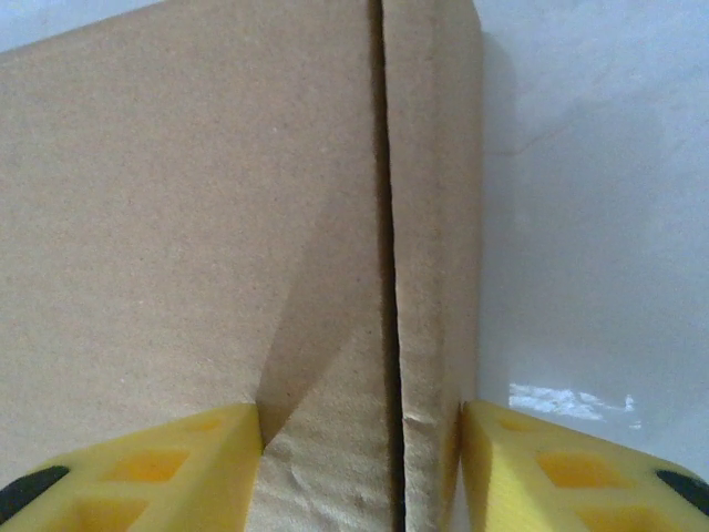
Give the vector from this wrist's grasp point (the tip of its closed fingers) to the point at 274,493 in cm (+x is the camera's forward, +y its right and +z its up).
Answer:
(0.2, -1.9, -1.7)

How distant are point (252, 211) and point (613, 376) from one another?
9.4 cm

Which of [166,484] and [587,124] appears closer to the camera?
[166,484]

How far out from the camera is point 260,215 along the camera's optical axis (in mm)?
85

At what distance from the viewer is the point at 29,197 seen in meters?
0.123

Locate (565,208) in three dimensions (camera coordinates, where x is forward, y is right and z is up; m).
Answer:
(0.103, 0.051, 0.014)

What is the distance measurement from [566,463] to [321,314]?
0.049 metres

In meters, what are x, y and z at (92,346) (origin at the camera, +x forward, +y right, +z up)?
(0.121, -0.073, -0.023)

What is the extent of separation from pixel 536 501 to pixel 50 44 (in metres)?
0.141

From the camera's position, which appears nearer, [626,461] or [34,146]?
[626,461]

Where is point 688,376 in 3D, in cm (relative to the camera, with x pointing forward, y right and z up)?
(9.9, 7.7, -2.5)

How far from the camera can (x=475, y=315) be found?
11.0cm

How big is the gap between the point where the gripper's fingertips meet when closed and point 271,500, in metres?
0.027

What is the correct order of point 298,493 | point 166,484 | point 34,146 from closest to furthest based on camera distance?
point 166,484 → point 298,493 → point 34,146

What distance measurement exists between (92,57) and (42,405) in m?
0.109

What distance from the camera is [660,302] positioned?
0.098 m

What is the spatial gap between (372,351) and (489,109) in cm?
6.7

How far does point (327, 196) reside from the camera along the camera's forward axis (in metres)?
0.077

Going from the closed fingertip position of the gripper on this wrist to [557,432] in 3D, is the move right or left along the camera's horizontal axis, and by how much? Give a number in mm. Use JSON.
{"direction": "right", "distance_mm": 35}

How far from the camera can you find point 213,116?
86mm

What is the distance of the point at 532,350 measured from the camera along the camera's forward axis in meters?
0.114

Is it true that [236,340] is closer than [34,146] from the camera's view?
Yes

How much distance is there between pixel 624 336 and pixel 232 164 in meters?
0.098

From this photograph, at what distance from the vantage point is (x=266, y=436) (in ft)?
0.308

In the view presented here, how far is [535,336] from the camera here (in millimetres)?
112

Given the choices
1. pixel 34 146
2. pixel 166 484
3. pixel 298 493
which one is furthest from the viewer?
pixel 34 146

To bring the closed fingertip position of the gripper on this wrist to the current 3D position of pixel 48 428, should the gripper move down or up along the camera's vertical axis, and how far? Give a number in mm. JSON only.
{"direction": "down", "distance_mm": 19}
